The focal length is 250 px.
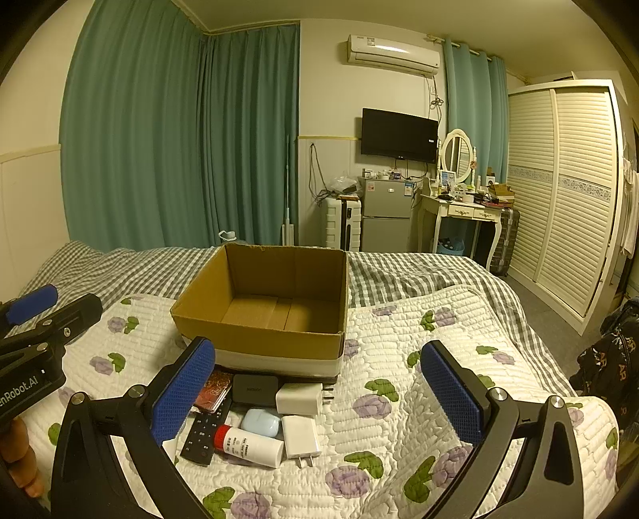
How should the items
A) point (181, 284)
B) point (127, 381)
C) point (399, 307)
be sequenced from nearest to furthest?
point (127, 381) < point (399, 307) < point (181, 284)

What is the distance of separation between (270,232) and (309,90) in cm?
142.5

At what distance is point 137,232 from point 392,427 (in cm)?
155.6

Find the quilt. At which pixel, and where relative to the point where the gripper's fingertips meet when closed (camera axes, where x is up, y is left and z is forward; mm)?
(419,399), offset (-124, -124, 123)

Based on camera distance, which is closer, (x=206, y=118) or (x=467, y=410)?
(x=467, y=410)

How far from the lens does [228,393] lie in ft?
0.919

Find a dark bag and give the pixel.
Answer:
(615, 371)

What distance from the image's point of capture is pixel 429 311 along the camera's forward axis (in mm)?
414

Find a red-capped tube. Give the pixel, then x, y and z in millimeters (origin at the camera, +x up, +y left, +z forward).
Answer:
(250,441), at (-188, 73, 210)

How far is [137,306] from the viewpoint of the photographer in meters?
0.387

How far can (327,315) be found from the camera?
421 mm

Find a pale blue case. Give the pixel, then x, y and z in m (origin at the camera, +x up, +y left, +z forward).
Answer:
(260,422), at (-0.185, 0.068, 0.248)

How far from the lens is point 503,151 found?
6.087 feet

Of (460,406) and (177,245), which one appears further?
(177,245)

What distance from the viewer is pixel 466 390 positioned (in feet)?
0.214

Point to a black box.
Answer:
(254, 388)

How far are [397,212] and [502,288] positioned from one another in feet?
5.064

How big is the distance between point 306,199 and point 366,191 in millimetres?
625

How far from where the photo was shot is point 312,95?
182.3cm

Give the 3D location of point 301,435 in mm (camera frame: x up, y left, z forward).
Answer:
(-188, 18, 230)

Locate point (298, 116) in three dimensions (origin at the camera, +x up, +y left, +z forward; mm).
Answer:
(1354, 172, 1905)

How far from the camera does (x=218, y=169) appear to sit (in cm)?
205.9

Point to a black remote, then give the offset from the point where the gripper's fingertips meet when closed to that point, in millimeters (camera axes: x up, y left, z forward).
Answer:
(201, 432), offset (-160, 140, 91)
